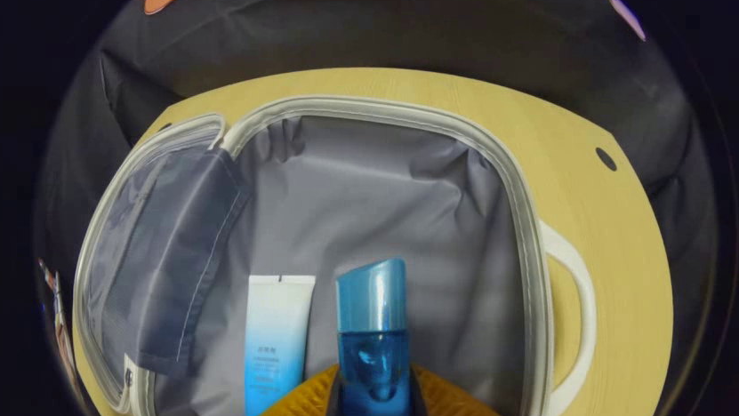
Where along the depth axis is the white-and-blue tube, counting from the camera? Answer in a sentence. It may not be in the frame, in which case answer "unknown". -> The white-and-blue tube lies at roughly 15.0 centimetres from the camera.
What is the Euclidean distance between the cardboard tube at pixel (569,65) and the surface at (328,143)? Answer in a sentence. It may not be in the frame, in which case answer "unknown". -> unknown
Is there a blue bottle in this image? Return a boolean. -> True
